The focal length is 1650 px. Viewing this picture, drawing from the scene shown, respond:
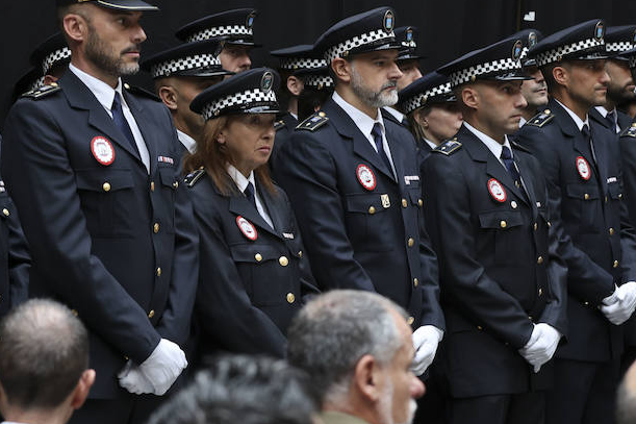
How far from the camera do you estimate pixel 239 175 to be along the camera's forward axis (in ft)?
16.0

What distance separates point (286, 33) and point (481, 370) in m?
1.86

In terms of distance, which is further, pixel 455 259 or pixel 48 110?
pixel 455 259

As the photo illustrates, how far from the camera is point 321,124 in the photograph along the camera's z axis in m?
5.33

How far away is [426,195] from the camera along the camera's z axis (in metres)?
5.54

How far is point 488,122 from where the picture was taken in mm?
5592

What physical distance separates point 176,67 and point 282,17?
1.09 meters

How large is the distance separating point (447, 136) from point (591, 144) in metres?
0.65

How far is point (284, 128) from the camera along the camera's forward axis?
5.79 m

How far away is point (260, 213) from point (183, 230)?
28 cm

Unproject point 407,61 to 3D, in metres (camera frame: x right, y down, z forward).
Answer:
(0.35, -0.58, 6.35)

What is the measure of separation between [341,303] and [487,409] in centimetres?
276

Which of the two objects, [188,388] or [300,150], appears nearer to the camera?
[188,388]

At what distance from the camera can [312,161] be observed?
5244mm

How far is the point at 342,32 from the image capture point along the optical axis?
537cm

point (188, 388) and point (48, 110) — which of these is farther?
point (48, 110)

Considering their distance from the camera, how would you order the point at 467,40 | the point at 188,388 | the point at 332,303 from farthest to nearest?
the point at 467,40 → the point at 332,303 → the point at 188,388

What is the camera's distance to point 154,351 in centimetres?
438

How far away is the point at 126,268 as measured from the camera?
4501 mm

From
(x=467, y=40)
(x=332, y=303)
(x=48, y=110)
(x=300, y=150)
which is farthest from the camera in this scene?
(x=467, y=40)

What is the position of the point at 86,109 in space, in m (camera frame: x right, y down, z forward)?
(-0.63, -0.28, 4.50)

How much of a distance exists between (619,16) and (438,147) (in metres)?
3.08

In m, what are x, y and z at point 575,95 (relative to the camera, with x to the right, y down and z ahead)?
(0.99, -0.45, 6.31)
